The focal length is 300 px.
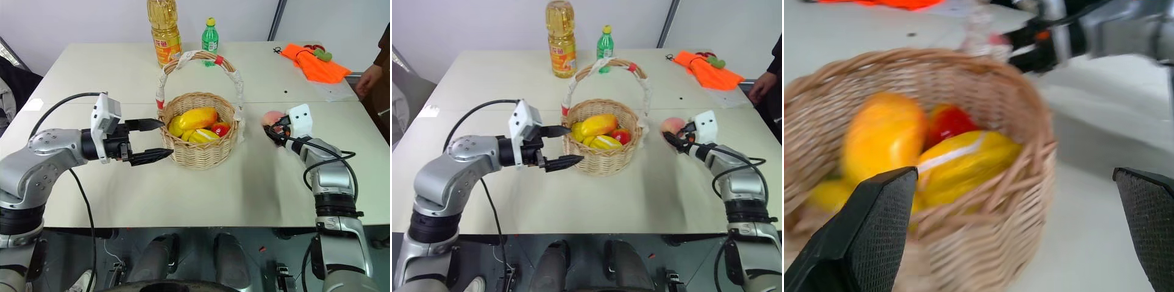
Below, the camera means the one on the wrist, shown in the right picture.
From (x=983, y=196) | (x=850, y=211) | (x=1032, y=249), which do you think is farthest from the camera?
(x=1032, y=249)

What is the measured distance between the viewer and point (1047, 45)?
1.094 feet

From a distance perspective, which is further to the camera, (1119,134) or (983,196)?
(1119,134)

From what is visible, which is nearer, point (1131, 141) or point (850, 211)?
point (850, 211)

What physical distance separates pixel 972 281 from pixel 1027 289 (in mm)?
58

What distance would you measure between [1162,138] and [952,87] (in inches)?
10.52

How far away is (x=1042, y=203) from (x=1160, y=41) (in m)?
0.23

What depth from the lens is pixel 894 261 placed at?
81mm

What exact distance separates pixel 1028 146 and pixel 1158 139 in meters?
0.27

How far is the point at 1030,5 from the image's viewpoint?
322mm

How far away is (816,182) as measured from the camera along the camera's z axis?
23.9 centimetres

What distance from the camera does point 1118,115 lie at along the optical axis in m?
0.39

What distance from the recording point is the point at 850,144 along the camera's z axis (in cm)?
19.6

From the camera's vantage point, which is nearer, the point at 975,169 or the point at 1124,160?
the point at 975,169

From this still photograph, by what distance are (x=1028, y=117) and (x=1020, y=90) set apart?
0.078 ft

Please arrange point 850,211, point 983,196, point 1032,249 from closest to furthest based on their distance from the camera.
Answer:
point 850,211 < point 983,196 < point 1032,249

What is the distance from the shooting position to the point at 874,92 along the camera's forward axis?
277mm

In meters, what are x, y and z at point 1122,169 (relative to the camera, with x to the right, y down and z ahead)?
(0.048, 0.008, 0.097)

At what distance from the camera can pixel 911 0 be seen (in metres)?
0.68

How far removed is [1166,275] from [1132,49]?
29.8 cm

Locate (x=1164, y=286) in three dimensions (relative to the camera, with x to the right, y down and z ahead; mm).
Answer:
(47, 36, 72)

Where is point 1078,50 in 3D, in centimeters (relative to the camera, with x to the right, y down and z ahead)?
(11.2, -10.8, 33.1)

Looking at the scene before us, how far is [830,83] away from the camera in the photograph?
9.59 inches
